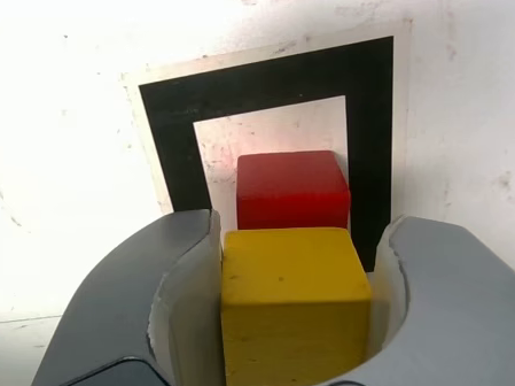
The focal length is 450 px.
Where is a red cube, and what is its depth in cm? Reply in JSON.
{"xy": [286, 190], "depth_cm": 16.1}
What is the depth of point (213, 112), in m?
0.181
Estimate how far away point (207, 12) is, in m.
0.161
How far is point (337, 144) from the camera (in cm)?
18.6
